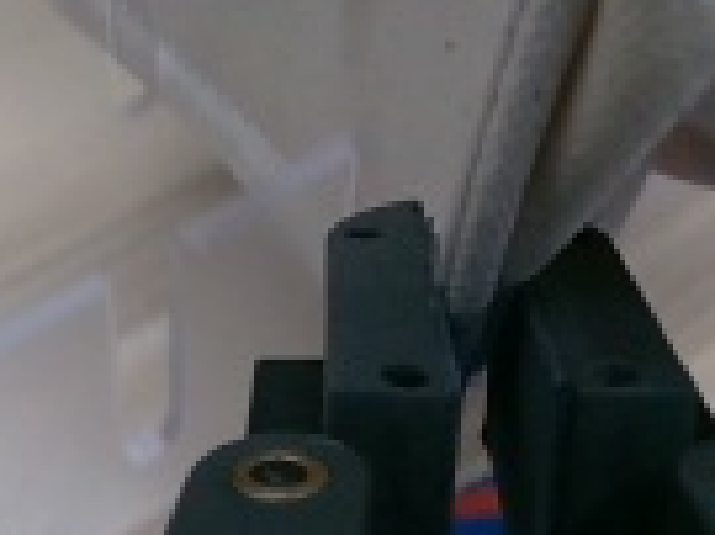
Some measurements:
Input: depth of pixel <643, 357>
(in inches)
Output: The depth is 3.4in.
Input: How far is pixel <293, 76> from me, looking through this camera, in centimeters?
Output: Roughly 15.6cm from the viewpoint.
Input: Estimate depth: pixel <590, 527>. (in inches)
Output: 3.3in, roughly.
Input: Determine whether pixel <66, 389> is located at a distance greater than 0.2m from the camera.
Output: no
